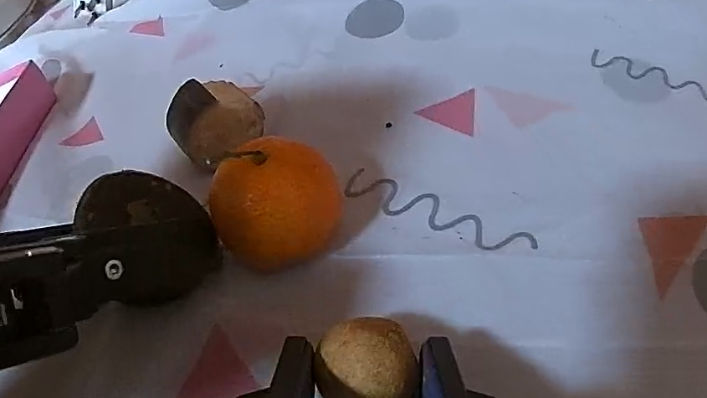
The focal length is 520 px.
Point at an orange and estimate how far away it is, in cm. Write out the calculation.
Pixel: (276, 198)
Edges: (215, 227), (335, 175)
Span in the image = sqrt((335 - 215)**2 + (227 - 175)**2) = 131 px
True span ~ 3.9 cm
Distance from the camera = focal length * true span / span in the image = 520 * 3.9 / 131 = 15.5 cm
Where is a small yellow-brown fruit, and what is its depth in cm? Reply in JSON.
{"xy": [365, 364], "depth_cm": 10.9}
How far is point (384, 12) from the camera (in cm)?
25.2
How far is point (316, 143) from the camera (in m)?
0.198
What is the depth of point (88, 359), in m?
0.148
